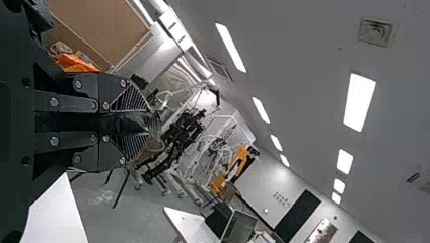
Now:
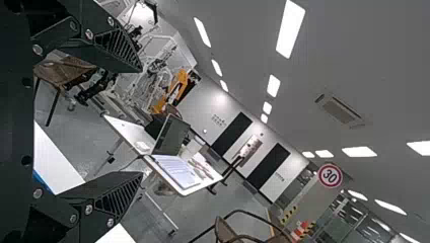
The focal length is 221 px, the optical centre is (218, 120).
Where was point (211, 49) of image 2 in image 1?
[270, 125]
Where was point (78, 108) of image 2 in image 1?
[144, 188]
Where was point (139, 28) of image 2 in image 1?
[203, 112]
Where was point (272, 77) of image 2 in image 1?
[342, 152]
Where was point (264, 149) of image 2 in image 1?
[341, 237]
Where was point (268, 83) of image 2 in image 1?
[337, 158]
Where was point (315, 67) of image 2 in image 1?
[399, 140]
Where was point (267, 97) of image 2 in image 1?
[337, 174]
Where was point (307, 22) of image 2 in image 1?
[380, 94]
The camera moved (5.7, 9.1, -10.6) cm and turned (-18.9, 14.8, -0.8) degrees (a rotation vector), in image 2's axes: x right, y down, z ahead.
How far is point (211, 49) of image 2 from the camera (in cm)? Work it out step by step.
In image 1: (270, 125)
Lens distortion: small
With the camera's turn undone = (270, 125) rotated by (18.9, -14.8, 0.8) degrees = (213, 51)
Disparity in x = 213 - 211 = 2 px, too small to triangulate
Depth by eye ≈ 656.7 cm
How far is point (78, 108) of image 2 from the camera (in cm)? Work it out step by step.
In image 1: (144, 188)
Lens distortion: small
With the camera's turn undone = (144, 188) rotated by (18.9, -14.8, 0.8) degrees = (77, 115)
Disparity in y = 115 - 108 = 7 px, too small to triangulate
Depth by eye ≈ 288.9 cm
